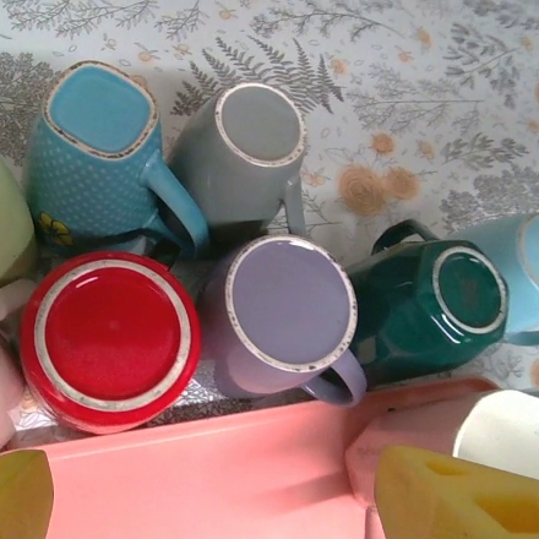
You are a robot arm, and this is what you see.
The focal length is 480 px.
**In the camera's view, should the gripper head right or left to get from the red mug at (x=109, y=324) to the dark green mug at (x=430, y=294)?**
Right.

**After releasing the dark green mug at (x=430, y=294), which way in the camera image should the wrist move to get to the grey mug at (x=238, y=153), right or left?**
Left.

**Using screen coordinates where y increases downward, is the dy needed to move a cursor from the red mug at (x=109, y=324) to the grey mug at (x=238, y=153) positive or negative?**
Negative.

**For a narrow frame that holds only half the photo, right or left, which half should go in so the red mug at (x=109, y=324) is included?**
Left.

